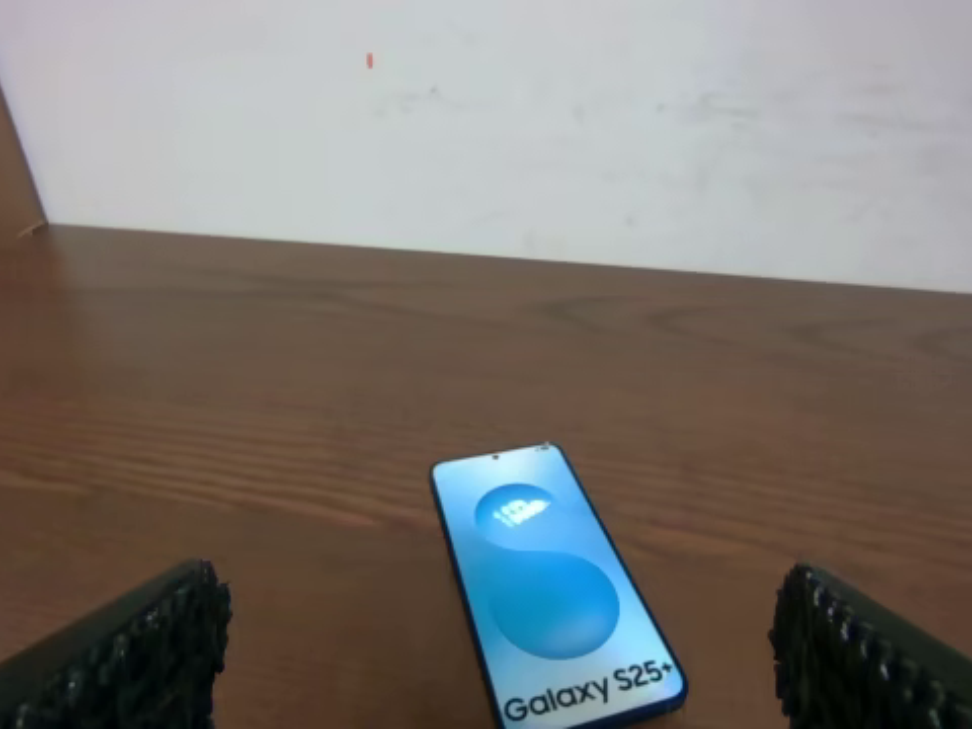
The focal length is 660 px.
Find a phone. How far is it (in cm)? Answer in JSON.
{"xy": [580, 669], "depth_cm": 25.5}
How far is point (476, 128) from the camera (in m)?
0.563
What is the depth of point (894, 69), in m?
0.503
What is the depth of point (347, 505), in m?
0.339
